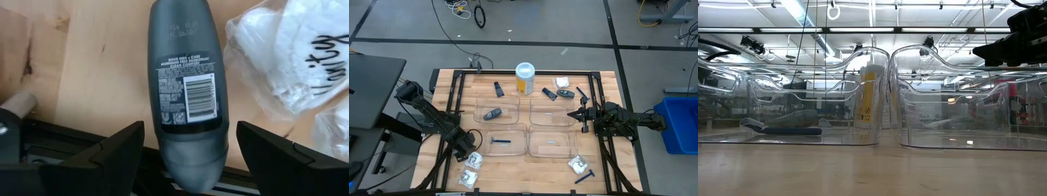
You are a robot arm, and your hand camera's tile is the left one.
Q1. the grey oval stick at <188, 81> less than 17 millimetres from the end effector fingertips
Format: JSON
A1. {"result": false}

